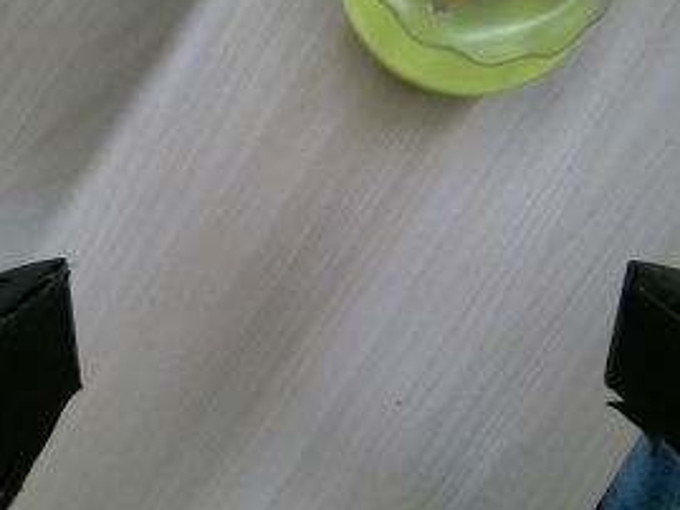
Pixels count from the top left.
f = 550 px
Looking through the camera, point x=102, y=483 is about 19.9 cm away.
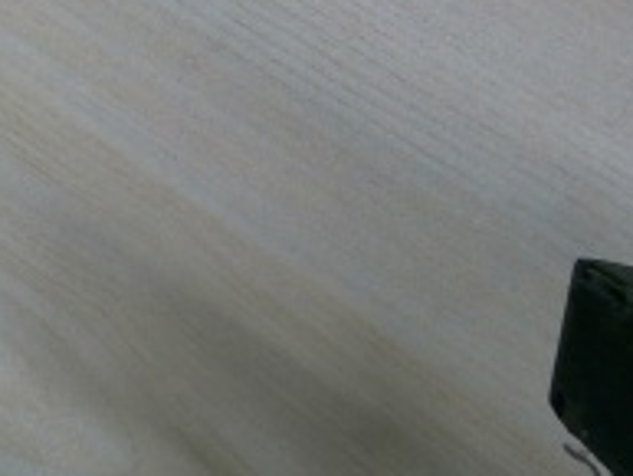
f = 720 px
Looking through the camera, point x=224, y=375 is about 13.0 cm away.
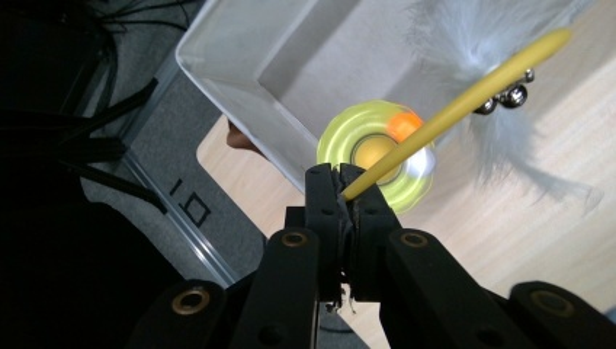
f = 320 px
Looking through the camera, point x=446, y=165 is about 45.2 cm away.
